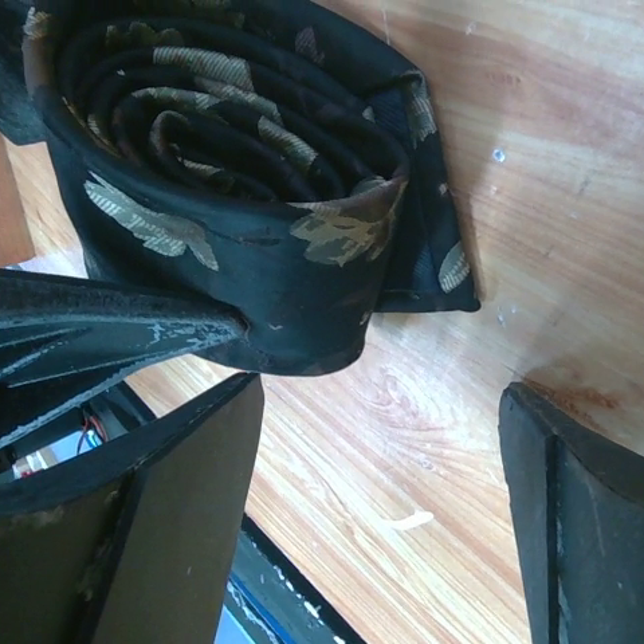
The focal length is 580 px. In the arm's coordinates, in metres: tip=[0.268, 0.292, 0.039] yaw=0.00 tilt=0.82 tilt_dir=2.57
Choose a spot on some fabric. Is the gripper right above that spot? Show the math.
Fabric: at (238, 114)
Spot straight below the gripper: (437, 352)
Gap right in the picture ≈ -0.034 m
Gap up in the picture ≈ 0.066 m
Picture right, in the arm's axes = (cos(yaw), sin(yaw)) = (cos(0.00), sin(0.00)) = (1.000, 0.000)
Picture up, in the arm's axes = (-sin(yaw), cos(yaw)) = (0.000, 1.000)
Move = gap right × picture right + gap up × picture up = -0.034 × (1.000, 0.000) + 0.066 × (0.000, 1.000) = (-0.034, 0.066) m
New position = tip + move = (0.268, 0.292) + (-0.034, 0.066) = (0.234, 0.358) m
Distance to move = √((-0.034)² + 0.066²) = 0.074 m
Lined up (within 0.02 m)? 0.074 ≥ 0.02, so no
